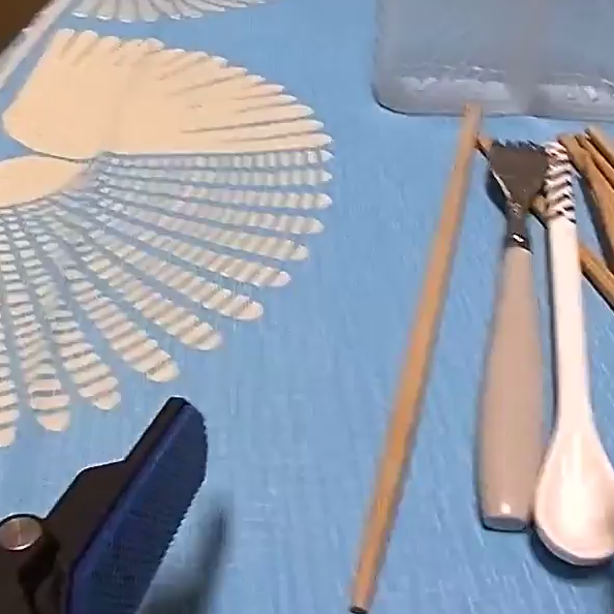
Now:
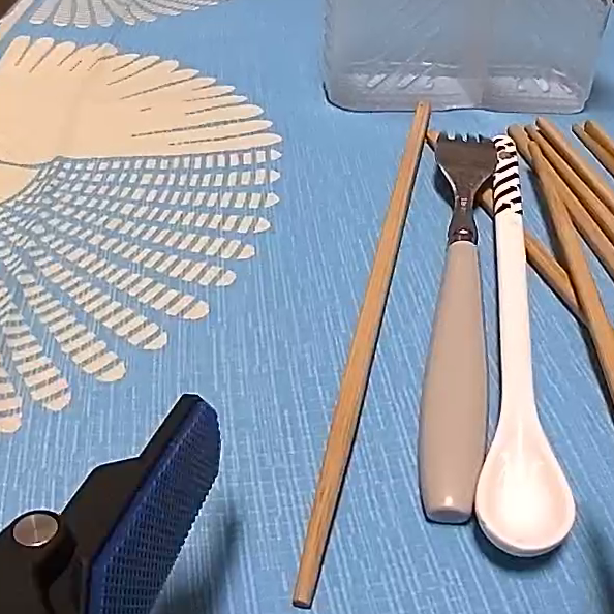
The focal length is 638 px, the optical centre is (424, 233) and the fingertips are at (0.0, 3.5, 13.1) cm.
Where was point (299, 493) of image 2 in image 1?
[356, 499]
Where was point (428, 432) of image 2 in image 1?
[485, 439]
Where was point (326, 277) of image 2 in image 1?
[380, 281]
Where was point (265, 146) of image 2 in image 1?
[315, 146]
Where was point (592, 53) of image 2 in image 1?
out of view
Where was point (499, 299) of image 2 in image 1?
[554, 307]
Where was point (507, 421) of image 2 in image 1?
[563, 429]
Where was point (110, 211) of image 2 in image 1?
[160, 208]
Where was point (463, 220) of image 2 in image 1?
[517, 227]
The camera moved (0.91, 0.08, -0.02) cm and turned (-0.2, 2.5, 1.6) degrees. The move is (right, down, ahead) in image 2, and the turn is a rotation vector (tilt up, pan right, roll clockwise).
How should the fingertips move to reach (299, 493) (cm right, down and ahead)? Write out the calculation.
Same point in image 1: (356, 499)
Lens distortion: too large to triangulate
Depth ≈ 14.0 cm
Right of the camera ≈ -3.0 cm
Down from the camera ≈ 6.1 cm
From the fingertips = (right, down, depth) − fingertips = (-3.0, 6.1, 14.0) − (0.0, 3.5, 13.1) = (-3.0, 2.6, 0.9) cm
Is that point where the fingertips would close? no
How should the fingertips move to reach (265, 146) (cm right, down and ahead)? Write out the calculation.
Same point in image 1: (315, 146)
Lens distortion: too large to triangulate
Depth ≈ 26.2 cm
Right of the camera ≈ -6.7 cm
Down from the camera ≈ -3.7 cm
From the fingertips = (right, down, depth) − fingertips = (-6.7, -3.7, 26.2) − (0.0, 3.5, 13.1) = (-6.7, -7.2, 13.1) cm
Is that point where the fingertips would close? no
